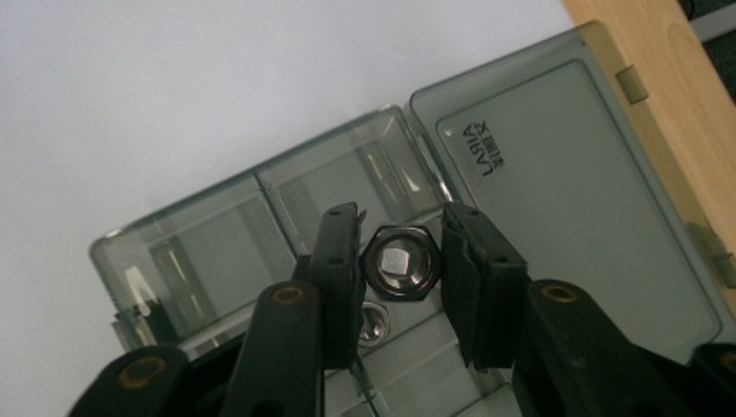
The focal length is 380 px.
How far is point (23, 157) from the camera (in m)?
0.17
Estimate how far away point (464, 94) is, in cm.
19.2
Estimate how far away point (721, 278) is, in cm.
20.7
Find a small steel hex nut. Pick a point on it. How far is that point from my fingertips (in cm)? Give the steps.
Where the fingertips would meet: pixel (397, 230), depth: about 11.2 cm
Small steel hex nut: pixel (400, 259), depth: about 9.0 cm
Ahead = object depth - fingertip depth = 9.0 - 11.2 = -2.2 cm
Right of the fingertips: about -0.1 cm
Down from the fingertips: about 0.6 cm
Distance = sqrt(ahead^2 + right^2 + down^2) = sqrt((-2.2)^2 + (-0.1)^2 + 0.6^2) = 2.3 cm
